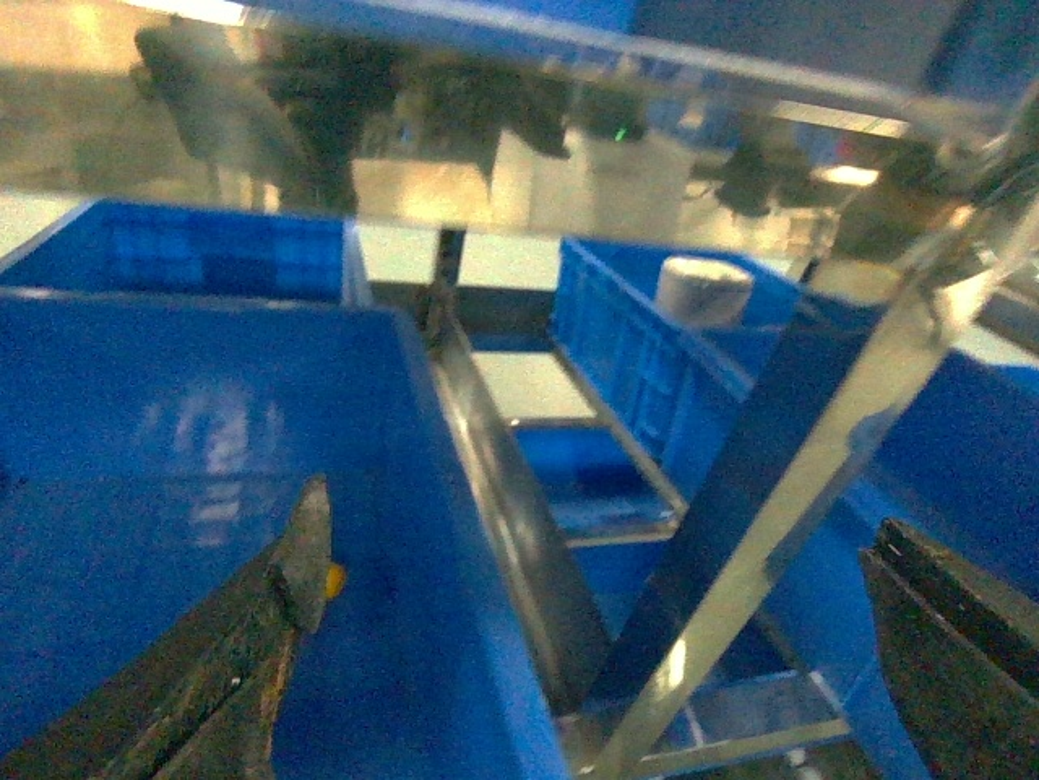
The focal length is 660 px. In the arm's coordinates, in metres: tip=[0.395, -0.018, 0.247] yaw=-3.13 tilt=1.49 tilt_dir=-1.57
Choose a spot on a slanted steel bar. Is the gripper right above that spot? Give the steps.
Slanted steel bar: pixel (812, 472)
Spot straight below the gripper: below the picture
Gap right in the picture ≈ 0.118 m
Gap up in the picture ≈ 0.124 m
Picture right, in the arm's axes = (cos(yaw), sin(yaw)) = (cos(-3.13), sin(-3.13)) = (-1.000, -0.012)
Picture up, in the arm's axes = (-sin(yaw), cos(yaw)) = (0.012, -1.000)
Move = gap right × picture right + gap up × picture up = 0.118 × (-1.000, -0.012) + 0.124 × (0.012, -1.000) = (-0.117, -0.125) m
Target = tip + move = (0.395, -0.018) + (-0.117, -0.125) = (0.278, -0.143) m
Length of the move = √((-0.117)² + (-0.125)²) = 0.171 m
Lined up (within 0.02 m)? 0.171 ≥ 0.02, so no
